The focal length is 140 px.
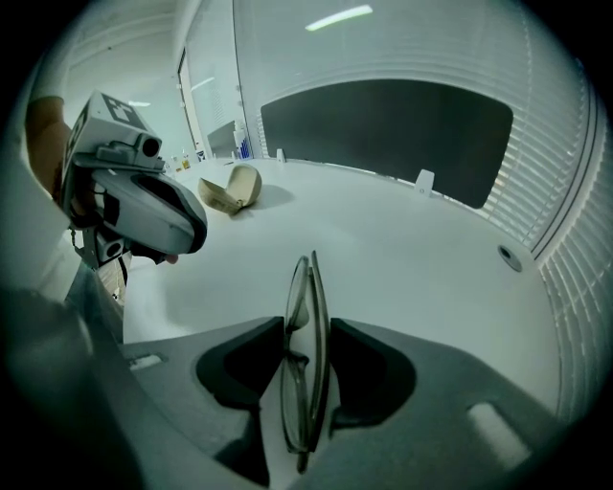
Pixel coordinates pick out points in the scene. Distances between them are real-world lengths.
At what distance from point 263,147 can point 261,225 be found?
0.61m

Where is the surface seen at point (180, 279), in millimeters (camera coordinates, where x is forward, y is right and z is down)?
(161, -180, 46)

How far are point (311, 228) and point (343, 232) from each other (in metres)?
0.05

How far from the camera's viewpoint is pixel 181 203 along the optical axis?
0.313ft

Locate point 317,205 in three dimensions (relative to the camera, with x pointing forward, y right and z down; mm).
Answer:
(263, 16, -78)

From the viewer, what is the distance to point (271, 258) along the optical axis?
0.586ft

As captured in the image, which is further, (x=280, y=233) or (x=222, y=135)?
(x=222, y=135)

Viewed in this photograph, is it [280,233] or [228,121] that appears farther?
[228,121]

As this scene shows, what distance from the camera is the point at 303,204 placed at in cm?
27.0

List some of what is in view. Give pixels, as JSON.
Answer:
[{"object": "folded glasses", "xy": [305, 365]}]

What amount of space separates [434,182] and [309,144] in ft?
1.29

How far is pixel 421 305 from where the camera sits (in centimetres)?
11.9

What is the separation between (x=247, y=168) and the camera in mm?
269

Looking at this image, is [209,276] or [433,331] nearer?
[433,331]

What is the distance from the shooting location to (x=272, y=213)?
254mm

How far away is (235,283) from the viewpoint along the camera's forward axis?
0.15 metres

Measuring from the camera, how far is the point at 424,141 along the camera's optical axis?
0.22 m

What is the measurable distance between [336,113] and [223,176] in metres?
0.47
